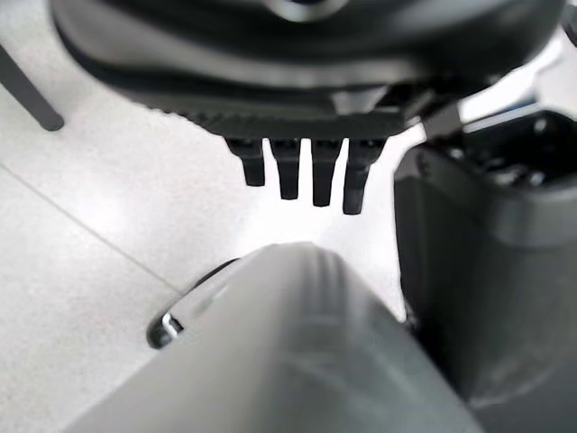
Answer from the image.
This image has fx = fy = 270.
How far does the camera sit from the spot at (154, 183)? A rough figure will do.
43 cm
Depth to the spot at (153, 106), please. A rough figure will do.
6 cm
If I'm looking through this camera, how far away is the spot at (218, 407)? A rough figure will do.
8 cm
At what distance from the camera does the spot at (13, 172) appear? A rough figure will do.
38 cm
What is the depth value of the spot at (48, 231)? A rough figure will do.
38 cm
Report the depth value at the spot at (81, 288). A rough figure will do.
38 cm
